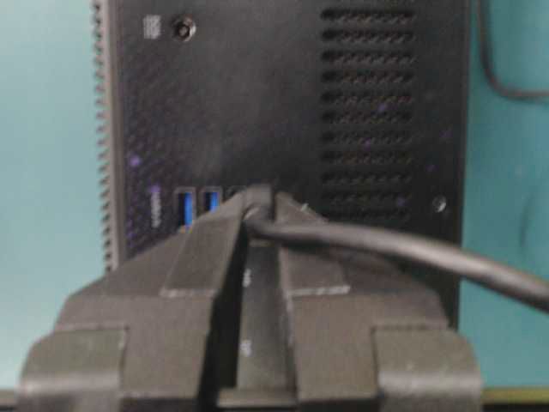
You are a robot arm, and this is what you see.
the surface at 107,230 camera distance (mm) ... 179
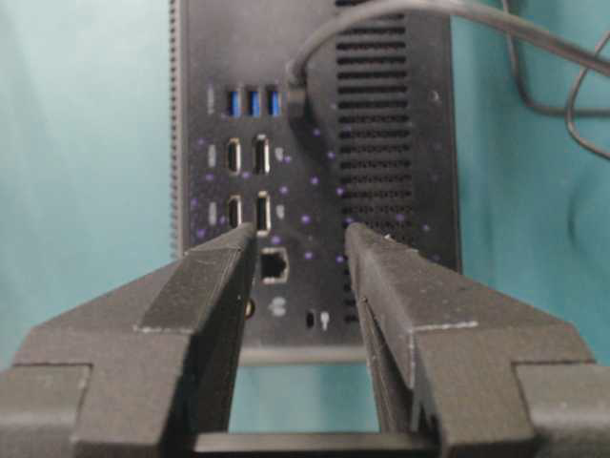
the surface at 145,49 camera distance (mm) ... 446
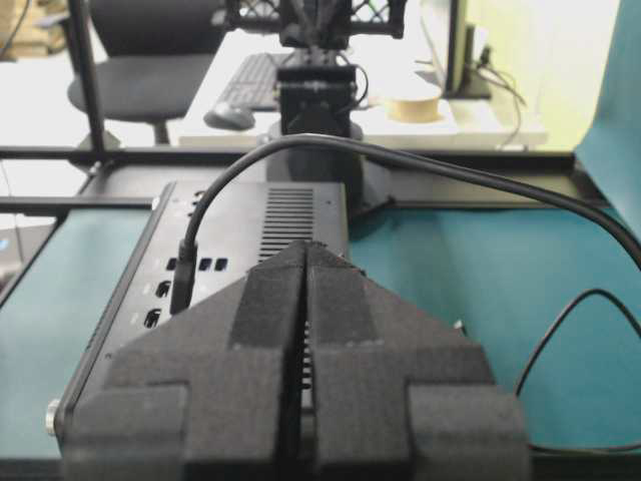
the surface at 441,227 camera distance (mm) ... 617
